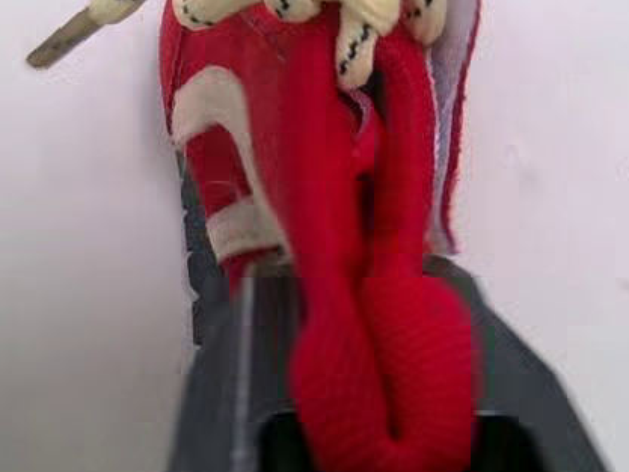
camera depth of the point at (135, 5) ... 3.2 in
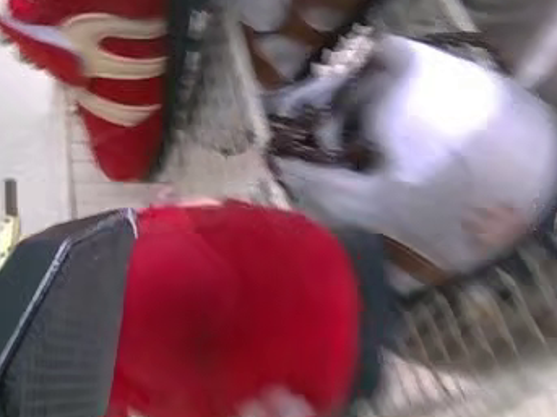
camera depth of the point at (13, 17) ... 9.1 in
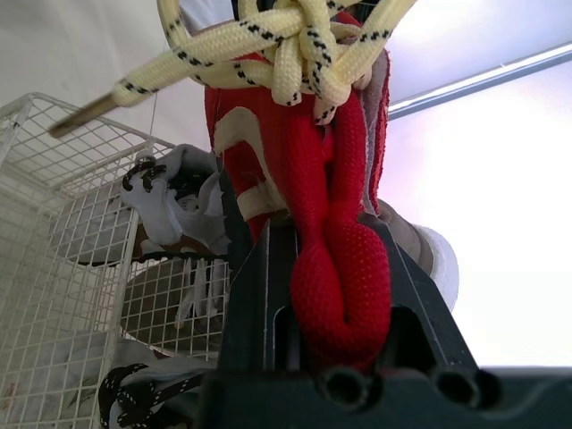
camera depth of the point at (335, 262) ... 2.4 in
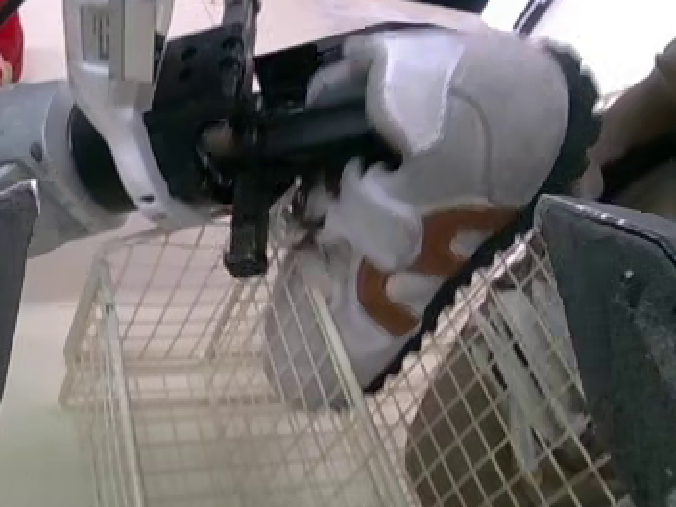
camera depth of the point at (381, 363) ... 10.5 in
